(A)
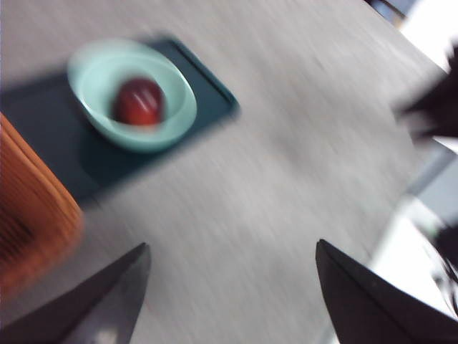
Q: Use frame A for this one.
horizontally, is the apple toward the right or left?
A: left
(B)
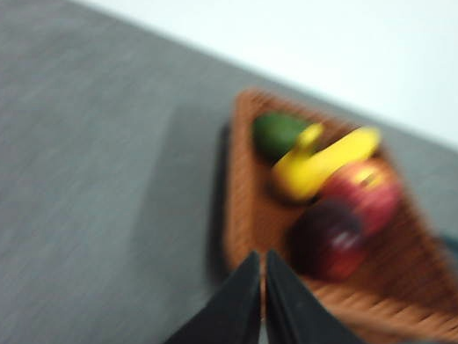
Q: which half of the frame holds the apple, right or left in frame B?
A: right
